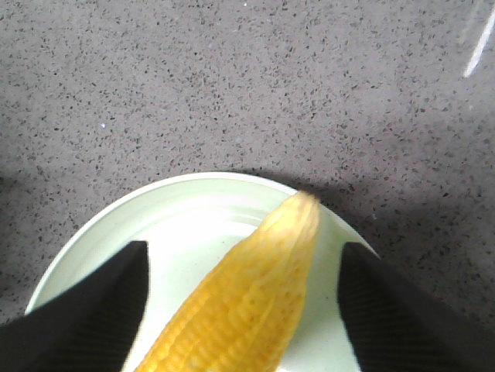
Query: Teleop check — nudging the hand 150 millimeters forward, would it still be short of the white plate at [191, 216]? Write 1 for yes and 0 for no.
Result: 0
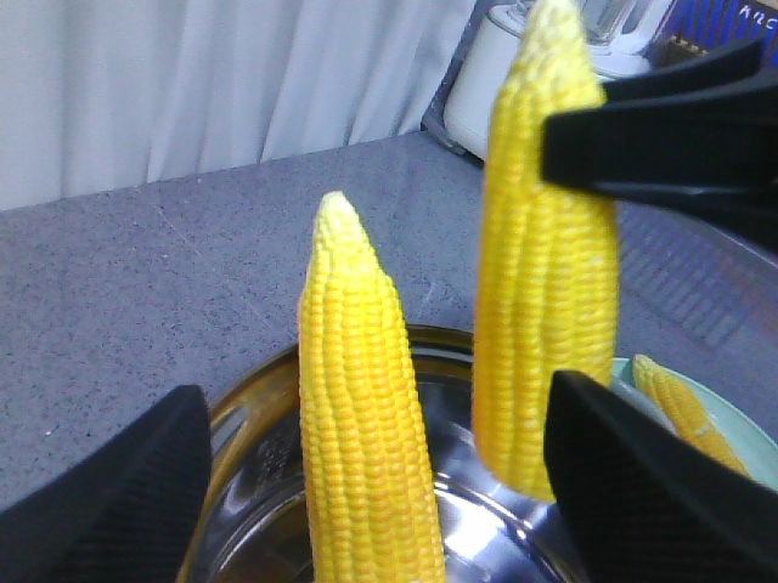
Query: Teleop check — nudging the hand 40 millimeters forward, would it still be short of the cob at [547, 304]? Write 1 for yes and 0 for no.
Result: 1
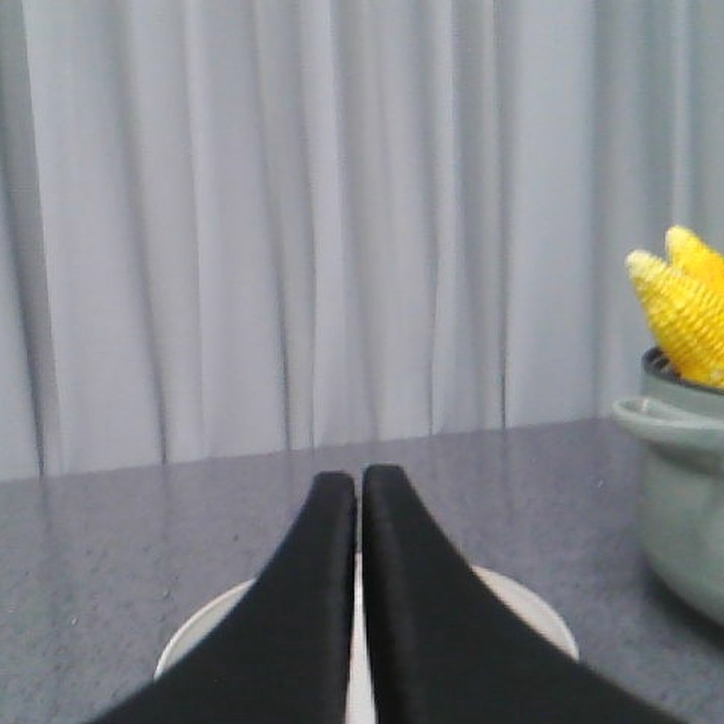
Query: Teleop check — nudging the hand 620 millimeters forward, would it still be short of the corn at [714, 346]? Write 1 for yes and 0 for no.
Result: 0
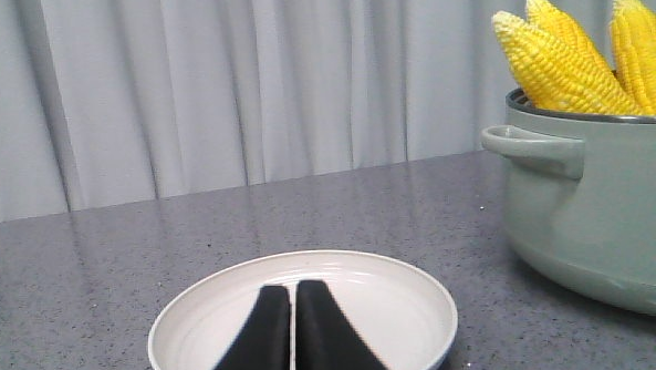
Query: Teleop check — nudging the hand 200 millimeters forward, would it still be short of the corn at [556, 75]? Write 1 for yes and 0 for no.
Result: 1
